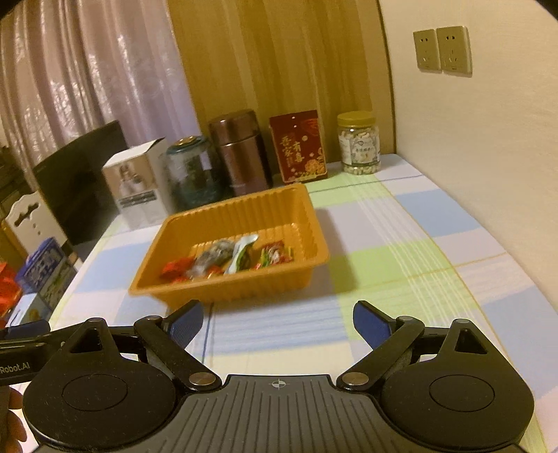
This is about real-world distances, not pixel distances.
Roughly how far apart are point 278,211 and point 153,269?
9.32 inches

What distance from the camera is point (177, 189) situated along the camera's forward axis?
578 millimetres

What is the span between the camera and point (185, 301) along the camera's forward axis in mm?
350

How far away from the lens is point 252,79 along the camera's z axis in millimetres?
534

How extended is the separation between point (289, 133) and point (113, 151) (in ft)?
2.33

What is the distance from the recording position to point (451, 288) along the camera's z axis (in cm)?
28.5

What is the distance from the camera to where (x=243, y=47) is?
48.4cm

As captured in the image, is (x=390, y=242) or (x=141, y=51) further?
(x=141, y=51)

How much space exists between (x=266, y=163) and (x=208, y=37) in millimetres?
354

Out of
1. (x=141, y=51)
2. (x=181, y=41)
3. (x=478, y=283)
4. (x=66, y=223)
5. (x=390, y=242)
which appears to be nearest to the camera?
(x=478, y=283)

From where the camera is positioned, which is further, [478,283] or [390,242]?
[390,242]

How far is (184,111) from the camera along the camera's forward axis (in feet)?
4.21

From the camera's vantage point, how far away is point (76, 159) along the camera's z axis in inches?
25.61

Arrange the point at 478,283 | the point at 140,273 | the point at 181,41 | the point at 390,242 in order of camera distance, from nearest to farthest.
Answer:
the point at 478,283
the point at 140,273
the point at 390,242
the point at 181,41

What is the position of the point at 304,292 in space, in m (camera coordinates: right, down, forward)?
(0.035, 0.069, 0.344)

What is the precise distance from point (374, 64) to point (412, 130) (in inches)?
7.73

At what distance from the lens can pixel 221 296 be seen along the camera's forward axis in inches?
13.55

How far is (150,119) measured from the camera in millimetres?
1284

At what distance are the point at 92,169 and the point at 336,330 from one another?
859mm

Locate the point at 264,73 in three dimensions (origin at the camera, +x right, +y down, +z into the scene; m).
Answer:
(-0.031, -0.398, 0.528)

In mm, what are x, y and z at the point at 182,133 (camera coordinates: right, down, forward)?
(-559, -634, 1373)

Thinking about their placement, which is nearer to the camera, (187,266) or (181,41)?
(187,266)

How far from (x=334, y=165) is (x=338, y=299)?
0.43 meters
